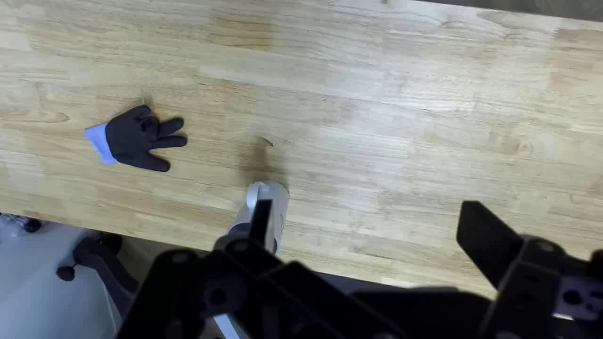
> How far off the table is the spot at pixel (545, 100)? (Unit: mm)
Its height is 0mm.
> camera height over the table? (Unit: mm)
It's 505mm up.
